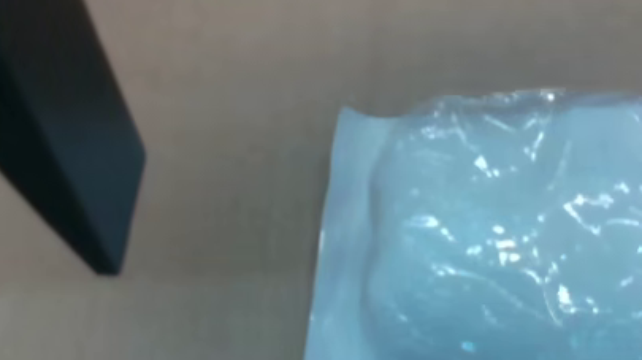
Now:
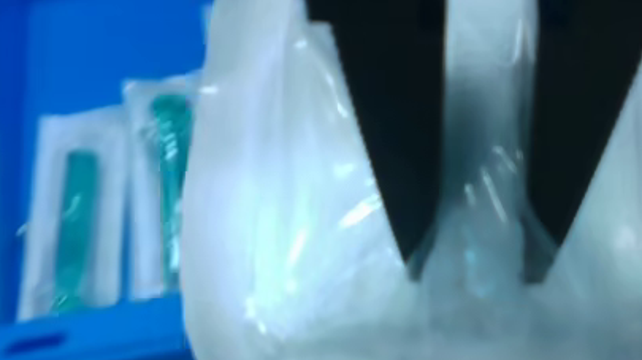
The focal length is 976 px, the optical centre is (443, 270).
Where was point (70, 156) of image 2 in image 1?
out of view
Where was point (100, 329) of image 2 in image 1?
out of view
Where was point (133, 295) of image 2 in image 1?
out of view
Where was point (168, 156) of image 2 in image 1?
out of view
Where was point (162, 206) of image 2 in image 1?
out of view
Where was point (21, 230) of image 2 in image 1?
out of view
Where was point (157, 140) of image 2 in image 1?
out of view
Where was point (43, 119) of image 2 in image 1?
out of view
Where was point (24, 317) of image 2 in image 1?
out of view
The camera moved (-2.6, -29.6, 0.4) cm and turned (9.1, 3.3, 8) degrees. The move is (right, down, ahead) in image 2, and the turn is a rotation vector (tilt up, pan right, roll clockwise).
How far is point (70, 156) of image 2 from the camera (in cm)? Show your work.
Same point in image 1: out of view, so can't triangulate
Estimated depth ≈ 40.0 cm
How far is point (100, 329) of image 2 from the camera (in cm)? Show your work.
Same point in image 1: out of view, so can't triangulate
Estimated depth ≈ 31.7 cm
